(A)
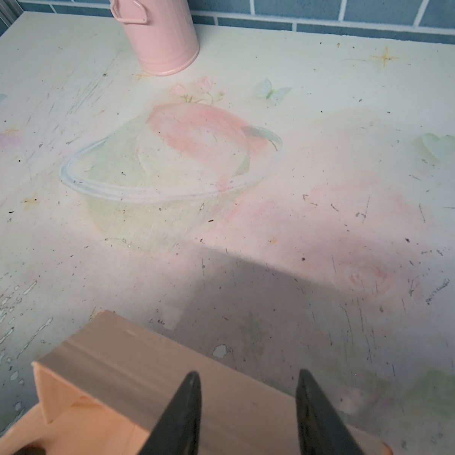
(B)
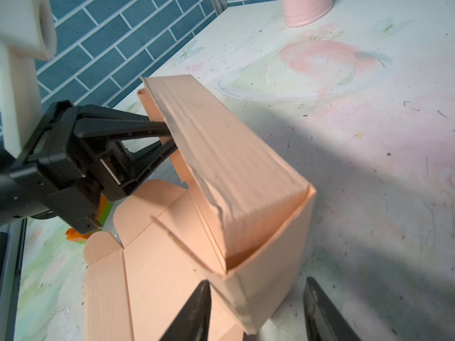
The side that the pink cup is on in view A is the left.
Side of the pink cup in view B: right.
